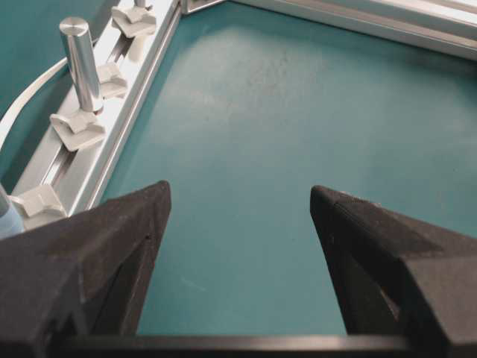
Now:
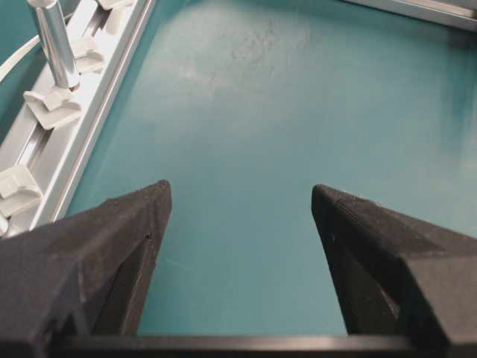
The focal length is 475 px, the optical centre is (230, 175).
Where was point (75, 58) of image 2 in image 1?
[100, 83]
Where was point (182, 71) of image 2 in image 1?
[199, 97]
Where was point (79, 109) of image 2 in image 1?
[102, 132]
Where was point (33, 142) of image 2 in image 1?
[57, 164]
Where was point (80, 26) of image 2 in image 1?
[105, 53]
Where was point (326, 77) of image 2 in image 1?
[339, 104]
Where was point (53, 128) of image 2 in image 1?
[77, 150]
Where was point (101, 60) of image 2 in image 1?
[125, 85]
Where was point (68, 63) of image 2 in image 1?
[94, 87]
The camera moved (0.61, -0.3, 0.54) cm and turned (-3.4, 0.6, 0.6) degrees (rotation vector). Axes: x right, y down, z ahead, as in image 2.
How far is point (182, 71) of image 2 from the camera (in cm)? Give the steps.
Same point in image 1: (199, 97)
Lens distortion: small
Without the rotation = (199, 97) rotated by (3.4, -0.6, -0.6) degrees = (193, 68)
Disparity in x = 193 - 182 = 11 px
Pixels from centre = 193 - 230 = -37 px
Depth = (focal length * move right - pixels from centre * move ahead) / disparity = (475 * 0.61 - (-37) * 0.54) / 11 = (289.75 - (-19.98)) / 11 = 309.73 / 11 = 28.2 cm
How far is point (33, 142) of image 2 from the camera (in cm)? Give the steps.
Same point in image 1: (57, 164)
Lens distortion: small
Without the rotation = (57, 164) rotated by (3.4, -0.6, -0.6) degrees = (51, 137)
Disparity in x = 51 - 33 = 18 px
Pixels from centre = 51 - 230 = -179 px
Depth = (focal length * move right - pixels from centre * move ahead) / disparity = (475 * 0.61 - (-179) * 0.54) / 18 = (289.75 - (-96.66)) / 18 = 386.41 / 18 = 21.5 cm
